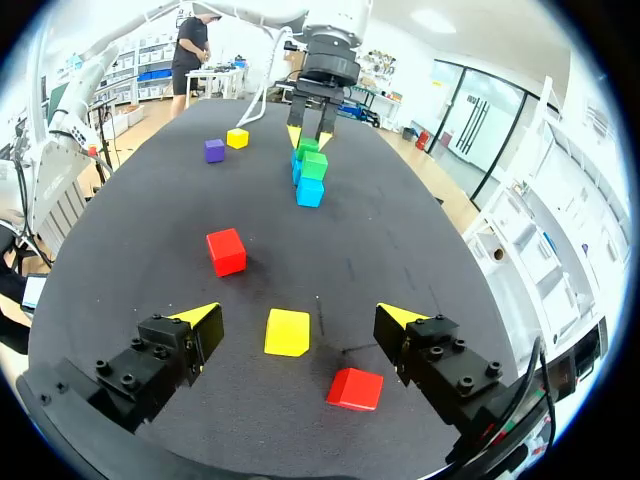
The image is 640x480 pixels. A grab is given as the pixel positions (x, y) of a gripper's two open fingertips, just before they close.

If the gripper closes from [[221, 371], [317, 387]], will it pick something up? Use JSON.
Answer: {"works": false, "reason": "misses"}

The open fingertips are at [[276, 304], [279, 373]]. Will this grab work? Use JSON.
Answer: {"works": true}

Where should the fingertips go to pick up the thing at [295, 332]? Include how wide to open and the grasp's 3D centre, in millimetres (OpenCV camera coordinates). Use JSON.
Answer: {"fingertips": [[252, 333], [315, 340]], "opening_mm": 52, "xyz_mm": [-18, 86, 157]}

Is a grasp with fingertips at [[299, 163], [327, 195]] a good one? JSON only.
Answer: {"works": true}

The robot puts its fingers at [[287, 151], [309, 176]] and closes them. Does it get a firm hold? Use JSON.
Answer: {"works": false, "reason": "finger_hits_object"}

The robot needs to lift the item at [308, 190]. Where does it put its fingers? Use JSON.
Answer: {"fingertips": [[291, 176], [328, 182]]}

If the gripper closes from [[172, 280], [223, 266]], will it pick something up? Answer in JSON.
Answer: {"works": false, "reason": "finger_hits_object"}

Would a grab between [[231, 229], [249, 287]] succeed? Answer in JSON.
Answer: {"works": true}

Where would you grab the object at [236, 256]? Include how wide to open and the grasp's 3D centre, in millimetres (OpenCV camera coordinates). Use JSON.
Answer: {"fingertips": [[201, 265], [251, 251]], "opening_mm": 52, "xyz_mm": [-78, 25, 195]}

